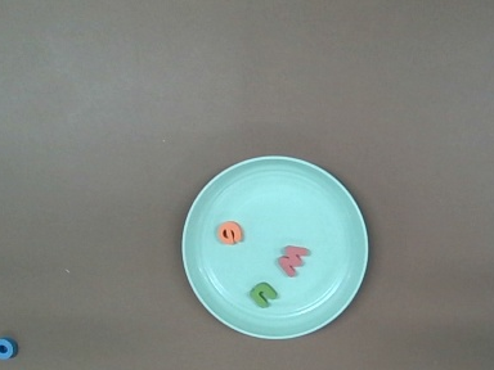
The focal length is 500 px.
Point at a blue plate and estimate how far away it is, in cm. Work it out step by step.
Location: (286, 201)
Edges: (183, 247), (367, 247)
Size in the image = 367 - 183 = 184 px
Actual size ≈ 19.7 cm
Depth = focal length × actual size / size in the image = 500 × 19.7 / 184 = 53.5 cm
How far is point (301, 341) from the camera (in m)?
0.57
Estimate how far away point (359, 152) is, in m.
0.54
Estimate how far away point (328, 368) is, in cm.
57.4
